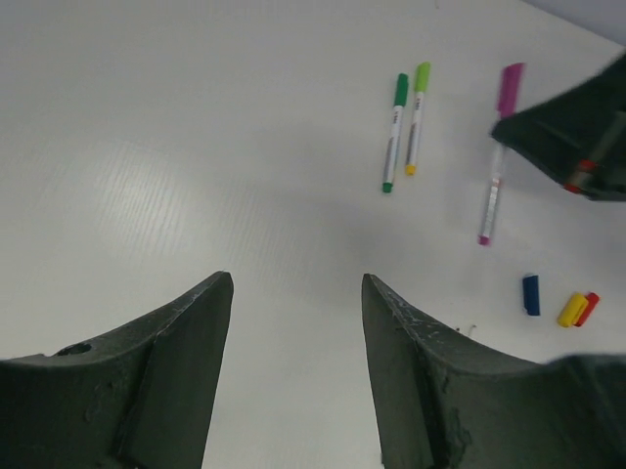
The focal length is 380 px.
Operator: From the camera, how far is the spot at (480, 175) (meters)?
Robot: 0.418 m
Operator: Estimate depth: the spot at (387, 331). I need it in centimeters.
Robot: 9.8 cm
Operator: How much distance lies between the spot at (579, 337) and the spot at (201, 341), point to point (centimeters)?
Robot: 43.1 cm
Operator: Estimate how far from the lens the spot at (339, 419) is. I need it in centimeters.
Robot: 32.0 cm
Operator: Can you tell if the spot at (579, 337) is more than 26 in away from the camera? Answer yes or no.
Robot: No
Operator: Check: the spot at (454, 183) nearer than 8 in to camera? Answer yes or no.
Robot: No
